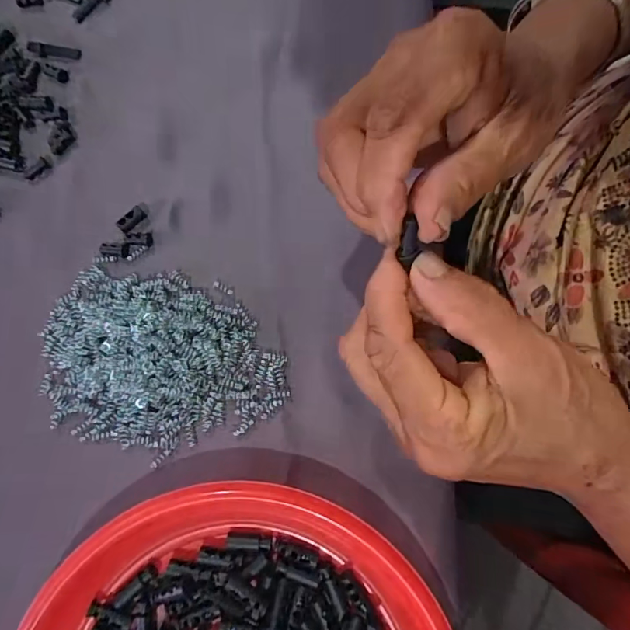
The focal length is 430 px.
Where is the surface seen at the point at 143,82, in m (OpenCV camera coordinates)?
(-0.117, -0.158, 0.289)

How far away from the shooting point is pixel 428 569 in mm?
248

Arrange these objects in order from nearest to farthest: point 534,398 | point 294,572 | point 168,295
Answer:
1. point 534,398
2. point 294,572
3. point 168,295

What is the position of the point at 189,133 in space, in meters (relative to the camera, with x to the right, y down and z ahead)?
(-0.084, -0.122, 0.285)

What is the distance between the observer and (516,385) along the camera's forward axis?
154 millimetres

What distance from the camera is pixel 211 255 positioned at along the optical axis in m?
0.27

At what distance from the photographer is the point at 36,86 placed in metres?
0.28

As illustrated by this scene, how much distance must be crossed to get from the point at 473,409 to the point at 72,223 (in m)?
0.26

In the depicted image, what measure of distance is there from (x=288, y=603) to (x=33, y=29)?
0.39m

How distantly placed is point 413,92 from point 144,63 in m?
0.23

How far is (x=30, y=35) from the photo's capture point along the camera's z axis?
0.29 metres

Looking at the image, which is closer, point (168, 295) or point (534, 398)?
point (534, 398)

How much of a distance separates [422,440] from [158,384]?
0.16m

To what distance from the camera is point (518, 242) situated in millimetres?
292

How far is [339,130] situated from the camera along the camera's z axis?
164 mm

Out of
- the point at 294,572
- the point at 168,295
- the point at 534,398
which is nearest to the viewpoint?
the point at 534,398

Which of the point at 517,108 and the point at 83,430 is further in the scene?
the point at 83,430

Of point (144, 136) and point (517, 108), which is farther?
point (144, 136)

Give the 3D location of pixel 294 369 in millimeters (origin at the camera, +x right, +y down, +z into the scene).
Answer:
(-12, 33, 264)

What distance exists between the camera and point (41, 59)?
28.6 cm

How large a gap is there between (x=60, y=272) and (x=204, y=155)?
0.12m

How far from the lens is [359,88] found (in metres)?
0.16

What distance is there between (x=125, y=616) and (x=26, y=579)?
66 millimetres
